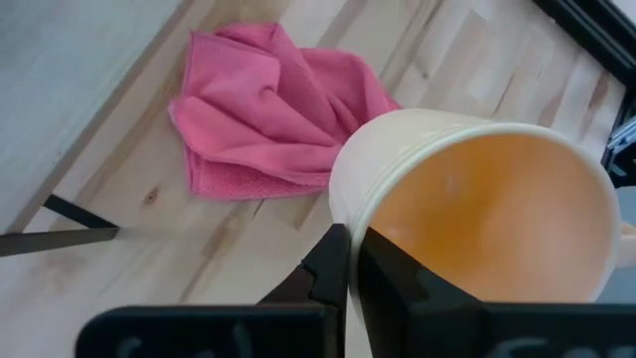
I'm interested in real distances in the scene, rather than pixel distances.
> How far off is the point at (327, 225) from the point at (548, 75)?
37.4 centimeters
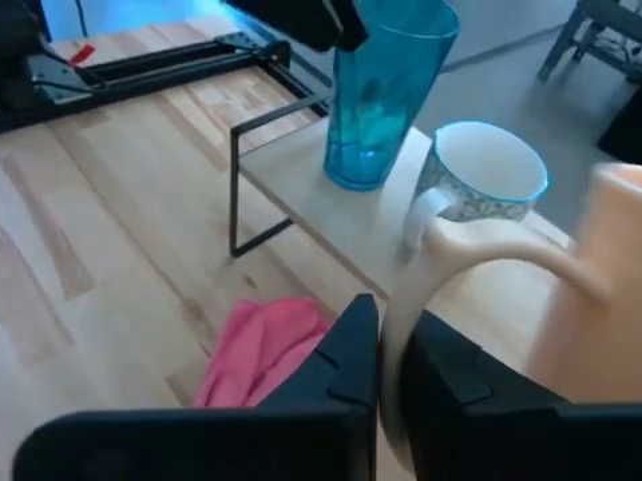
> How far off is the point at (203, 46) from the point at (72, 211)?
39.5 centimeters
